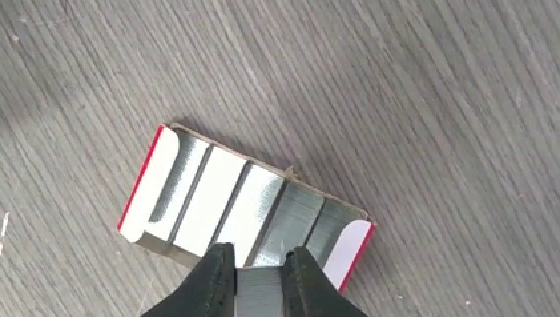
[INFO] distance pixel <85, 172> to pixel <542, 29> (cm): 14.8
[INFO] pixel <221, 35> observed depth (cm): 17.9
[INFO] pixel <542, 29> camera range (cm): 17.0
[INFO] pixel <382, 79> camera distance (cm): 17.6
